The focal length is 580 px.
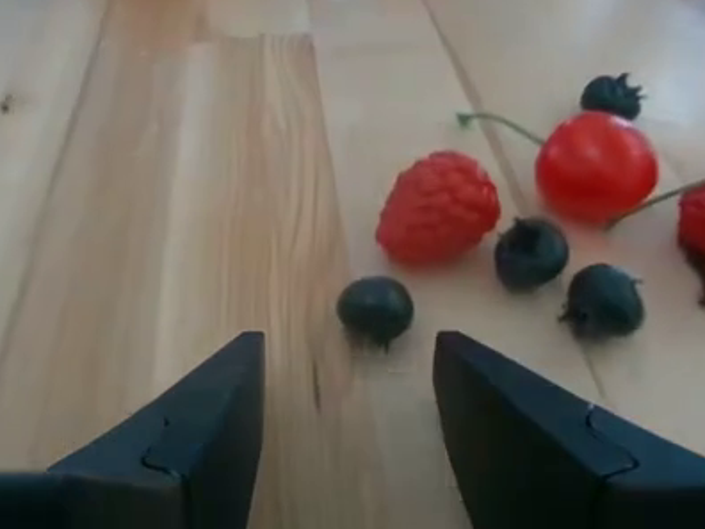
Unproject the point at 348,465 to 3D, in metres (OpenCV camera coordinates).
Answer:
(-0.001, 0.036, 0.104)

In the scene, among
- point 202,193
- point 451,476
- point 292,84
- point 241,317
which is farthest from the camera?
point 292,84

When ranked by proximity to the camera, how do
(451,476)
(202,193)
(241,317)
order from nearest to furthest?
(451,476) < (241,317) < (202,193)

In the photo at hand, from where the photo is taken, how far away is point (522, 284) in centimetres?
12.7

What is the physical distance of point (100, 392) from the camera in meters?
0.112

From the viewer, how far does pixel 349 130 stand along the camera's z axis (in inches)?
6.55

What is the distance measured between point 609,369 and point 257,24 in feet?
0.541

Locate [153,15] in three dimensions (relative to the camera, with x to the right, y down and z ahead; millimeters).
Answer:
(-76, -96, 214)

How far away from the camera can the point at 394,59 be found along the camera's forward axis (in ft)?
0.628

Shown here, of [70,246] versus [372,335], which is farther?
[70,246]

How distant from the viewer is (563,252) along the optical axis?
12.5 cm

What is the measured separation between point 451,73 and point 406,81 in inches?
0.58

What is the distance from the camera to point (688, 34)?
7.91 inches

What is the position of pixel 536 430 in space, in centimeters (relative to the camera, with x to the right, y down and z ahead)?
(2.2, 2.0, 7.2)

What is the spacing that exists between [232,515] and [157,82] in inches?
5.89

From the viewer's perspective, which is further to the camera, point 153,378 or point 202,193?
point 202,193

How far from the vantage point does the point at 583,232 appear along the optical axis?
14.1 cm

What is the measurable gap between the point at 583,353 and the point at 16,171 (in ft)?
0.499

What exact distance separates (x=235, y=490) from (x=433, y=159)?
0.082 m

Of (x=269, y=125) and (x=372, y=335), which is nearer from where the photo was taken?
(x=372, y=335)

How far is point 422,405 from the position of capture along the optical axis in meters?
0.112

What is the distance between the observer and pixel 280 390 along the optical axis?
113mm

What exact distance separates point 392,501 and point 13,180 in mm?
131
